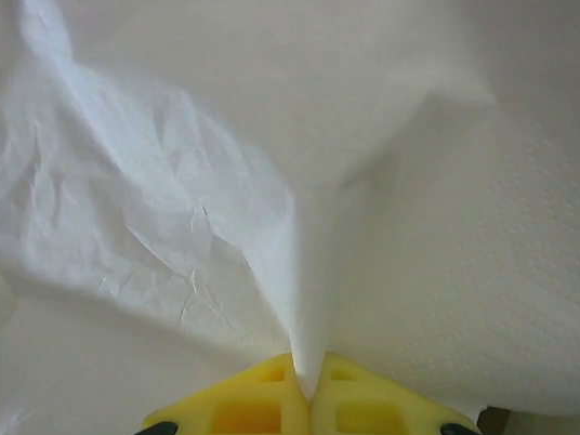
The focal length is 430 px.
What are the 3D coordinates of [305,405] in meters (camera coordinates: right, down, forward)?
(0.003, 0.031, 0.069)

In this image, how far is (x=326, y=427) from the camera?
62 millimetres

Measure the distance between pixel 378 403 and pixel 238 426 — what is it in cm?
2.4

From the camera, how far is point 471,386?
0.305 feet

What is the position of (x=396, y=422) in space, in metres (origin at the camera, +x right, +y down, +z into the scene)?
(0.018, 0.034, 0.068)

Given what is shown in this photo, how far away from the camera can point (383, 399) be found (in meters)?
0.070

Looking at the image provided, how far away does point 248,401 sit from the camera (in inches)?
2.80

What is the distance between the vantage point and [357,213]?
0.103m

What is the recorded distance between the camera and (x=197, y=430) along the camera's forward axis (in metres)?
0.062

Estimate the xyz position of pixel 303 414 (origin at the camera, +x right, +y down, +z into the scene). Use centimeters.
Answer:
(0.2, 3.1, 6.5)

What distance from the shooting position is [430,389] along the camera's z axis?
0.311 feet

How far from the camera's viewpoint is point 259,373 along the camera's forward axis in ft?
0.263

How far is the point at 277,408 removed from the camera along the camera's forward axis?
0.070m
